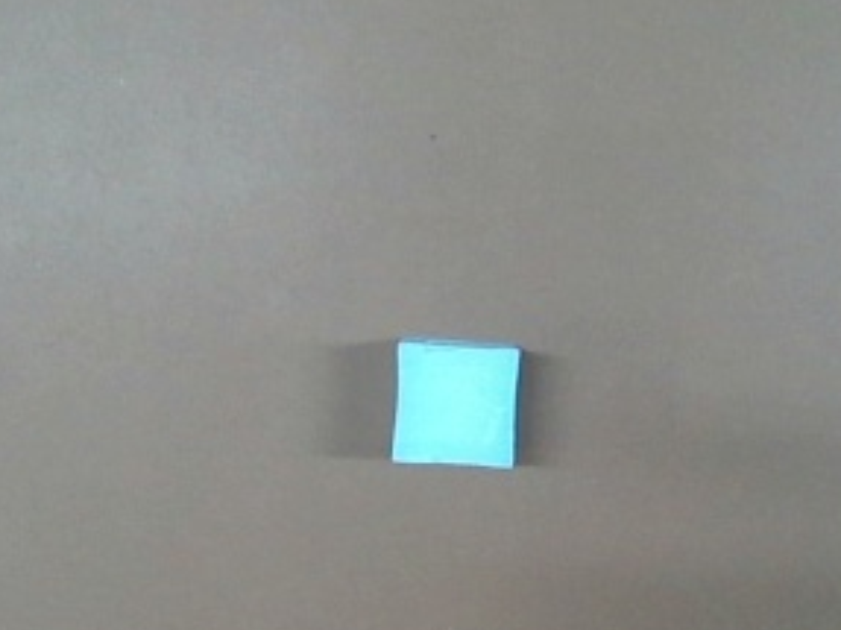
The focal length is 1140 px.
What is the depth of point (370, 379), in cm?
61.8
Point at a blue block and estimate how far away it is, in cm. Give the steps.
Position in the image: (452, 382)
Endpoints: (453, 465), (460, 345)
Size in the image = sqrt((460 - 453)^2 + (465 - 345)^2) = 120 px
True size: about 5.9 cm
Depth = focal length * true size / size in the image = 1140 * 5.9 / 120 = 56.0 cm
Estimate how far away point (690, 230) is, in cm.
60.4
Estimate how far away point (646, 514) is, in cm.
62.6
